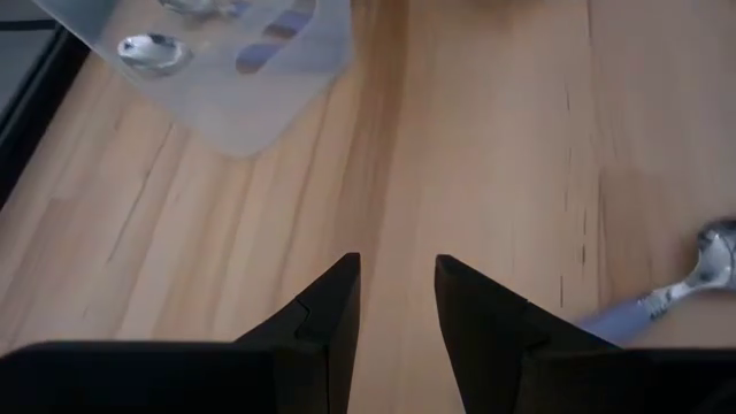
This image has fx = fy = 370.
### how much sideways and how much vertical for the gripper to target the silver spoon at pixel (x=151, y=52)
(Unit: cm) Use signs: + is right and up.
[-17.6, +7.2]

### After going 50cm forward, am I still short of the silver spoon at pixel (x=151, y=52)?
No.

